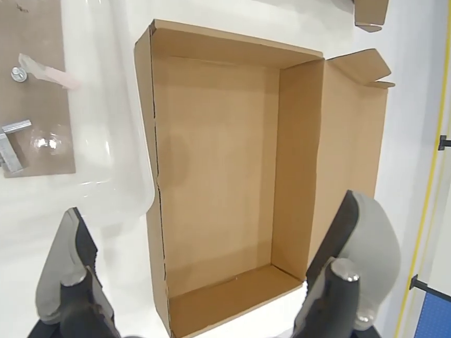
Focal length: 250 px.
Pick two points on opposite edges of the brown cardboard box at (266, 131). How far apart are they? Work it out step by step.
True size ≈ 32.1 cm
Edge pixels: (260, 39), (279, 296)
Size in the image = √((279 - 260)² + (296 - 39)²) = 258 px
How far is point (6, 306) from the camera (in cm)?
24.3
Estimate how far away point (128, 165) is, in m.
0.279
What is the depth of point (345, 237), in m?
0.089
